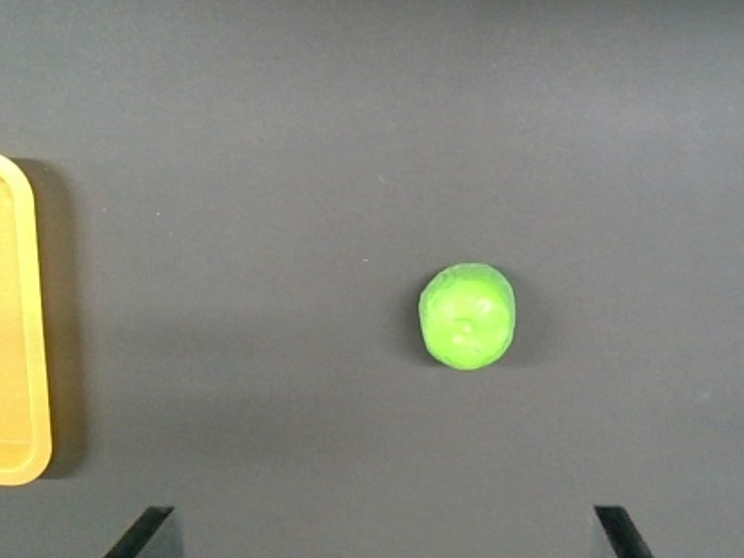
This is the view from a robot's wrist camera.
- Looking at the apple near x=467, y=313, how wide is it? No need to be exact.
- 0.07 m
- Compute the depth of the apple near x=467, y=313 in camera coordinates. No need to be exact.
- 0.47 m
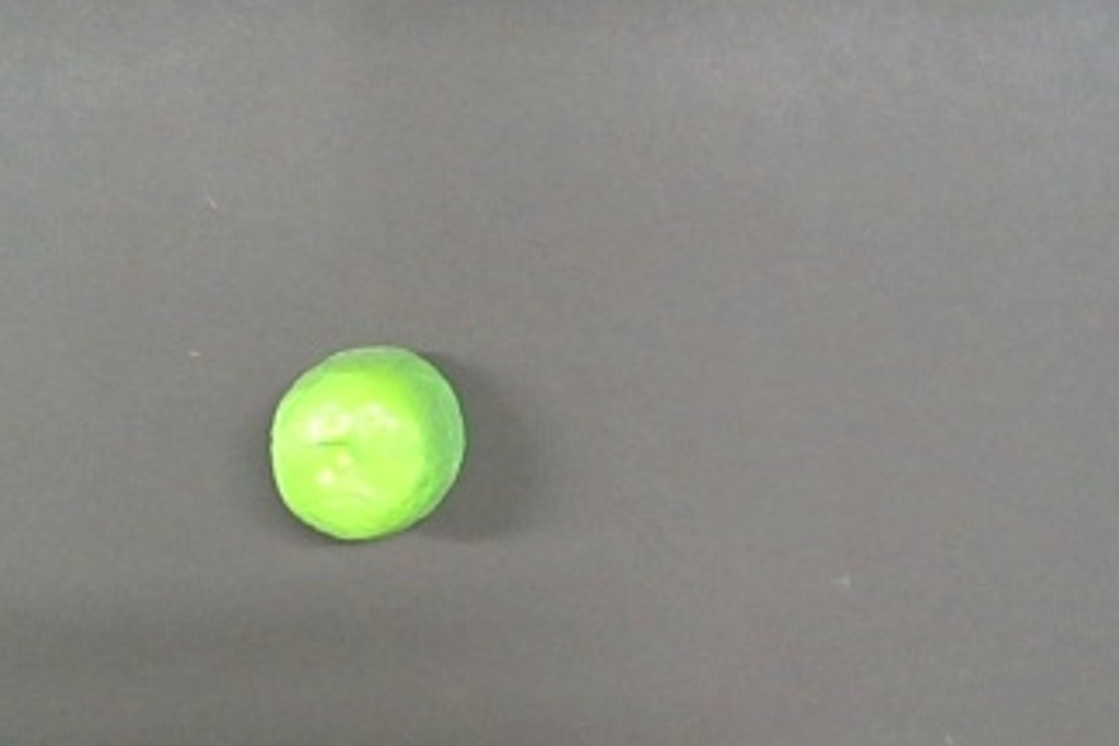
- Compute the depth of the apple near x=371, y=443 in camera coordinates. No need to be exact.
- 0.49 m
